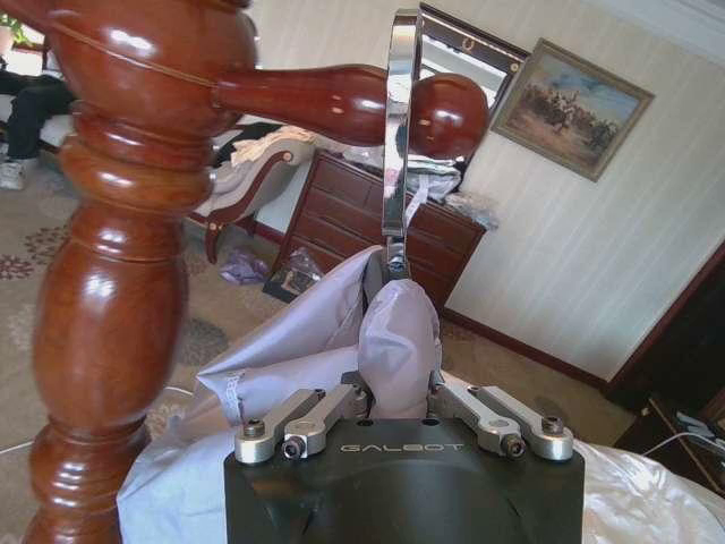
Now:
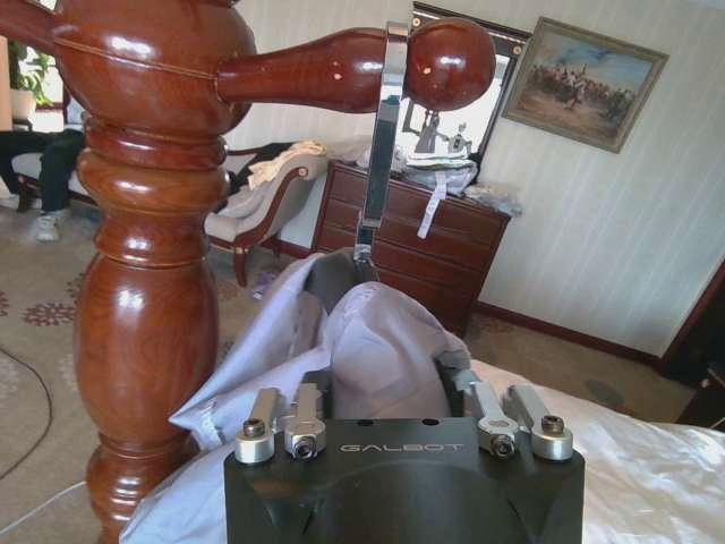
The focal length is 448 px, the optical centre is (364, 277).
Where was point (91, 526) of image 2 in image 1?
[22, 492]
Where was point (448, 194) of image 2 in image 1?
[428, 198]
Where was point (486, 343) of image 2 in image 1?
[447, 350]
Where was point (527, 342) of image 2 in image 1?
[486, 353]
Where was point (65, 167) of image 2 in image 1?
[38, 115]
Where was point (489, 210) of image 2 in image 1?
[467, 220]
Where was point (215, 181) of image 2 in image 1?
[201, 182]
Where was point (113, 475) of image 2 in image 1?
[58, 459]
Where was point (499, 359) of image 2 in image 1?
[456, 367]
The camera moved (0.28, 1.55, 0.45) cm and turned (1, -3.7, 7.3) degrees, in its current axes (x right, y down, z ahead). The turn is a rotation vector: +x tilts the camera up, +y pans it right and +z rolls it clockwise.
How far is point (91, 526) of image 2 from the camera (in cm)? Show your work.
Same point in image 1: (22, 492)
Lens distortion: small
Without the rotation = (22, 492) rotated by (-1, 3.7, -7.3) degrees = (92, 531)
Parallax in y = 531 - 526 = 5 px, too small to triangulate
Estimated depth ~ 128.5 cm
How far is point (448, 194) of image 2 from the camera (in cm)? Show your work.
Same point in image 1: (428, 198)
Lens distortion: small
Without the rotation = (428, 198) rotated by (-1, 3.7, -7.3) degrees = (447, 196)
Parallax in y = 196 - 194 = 2 px, too small to triangulate
Estimated depth ~ 277.3 cm
